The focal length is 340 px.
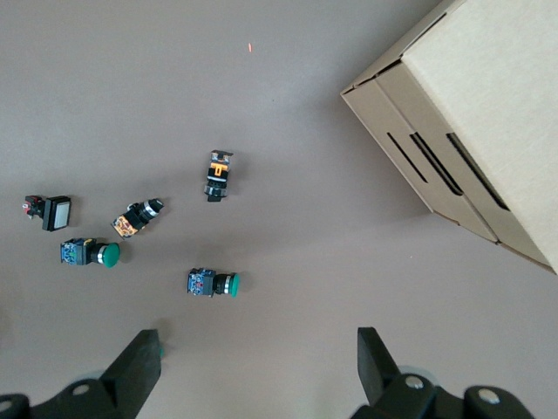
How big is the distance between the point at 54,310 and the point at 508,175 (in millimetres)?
669

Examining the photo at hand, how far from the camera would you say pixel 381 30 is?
0.477 metres

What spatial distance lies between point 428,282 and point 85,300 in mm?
578

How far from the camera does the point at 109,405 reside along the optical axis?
9.2cm

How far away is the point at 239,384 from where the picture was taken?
605 mm

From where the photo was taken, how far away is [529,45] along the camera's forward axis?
25.2 cm

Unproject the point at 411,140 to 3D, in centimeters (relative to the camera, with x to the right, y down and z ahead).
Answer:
(14.6, -7.8, 37.7)

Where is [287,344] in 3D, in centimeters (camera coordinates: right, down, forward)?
(1.1, 23.3, 58.9)

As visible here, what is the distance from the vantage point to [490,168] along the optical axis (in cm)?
27.3

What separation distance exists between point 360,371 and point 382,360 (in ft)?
0.101

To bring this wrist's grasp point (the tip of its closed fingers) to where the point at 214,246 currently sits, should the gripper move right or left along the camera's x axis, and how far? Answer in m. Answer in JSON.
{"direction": "left", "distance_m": 0.096}

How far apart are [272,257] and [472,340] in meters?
0.388

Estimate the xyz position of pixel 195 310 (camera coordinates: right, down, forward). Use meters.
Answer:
(-0.145, 0.168, 0.570)

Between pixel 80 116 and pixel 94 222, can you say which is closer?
pixel 80 116

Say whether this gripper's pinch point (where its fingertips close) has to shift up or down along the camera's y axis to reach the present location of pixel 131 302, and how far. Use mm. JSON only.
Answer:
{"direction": "down", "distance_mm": 94}

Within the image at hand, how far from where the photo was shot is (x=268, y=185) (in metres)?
0.525

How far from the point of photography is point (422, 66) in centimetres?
25.5

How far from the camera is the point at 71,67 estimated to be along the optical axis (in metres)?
0.479

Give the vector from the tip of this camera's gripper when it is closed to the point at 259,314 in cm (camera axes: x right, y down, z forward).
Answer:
(-2.6, 11.7, 41.1)

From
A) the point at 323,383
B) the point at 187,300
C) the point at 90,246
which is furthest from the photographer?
the point at 323,383

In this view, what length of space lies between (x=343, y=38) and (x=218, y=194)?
0.287 metres

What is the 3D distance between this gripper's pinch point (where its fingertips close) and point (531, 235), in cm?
26.1

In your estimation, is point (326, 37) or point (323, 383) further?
point (323, 383)

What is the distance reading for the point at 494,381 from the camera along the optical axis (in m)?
0.615

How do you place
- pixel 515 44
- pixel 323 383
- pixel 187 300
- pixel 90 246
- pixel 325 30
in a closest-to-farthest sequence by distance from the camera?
pixel 515 44
pixel 325 30
pixel 90 246
pixel 187 300
pixel 323 383

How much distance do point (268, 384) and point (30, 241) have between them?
18.48 inches

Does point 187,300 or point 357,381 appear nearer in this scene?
point 187,300
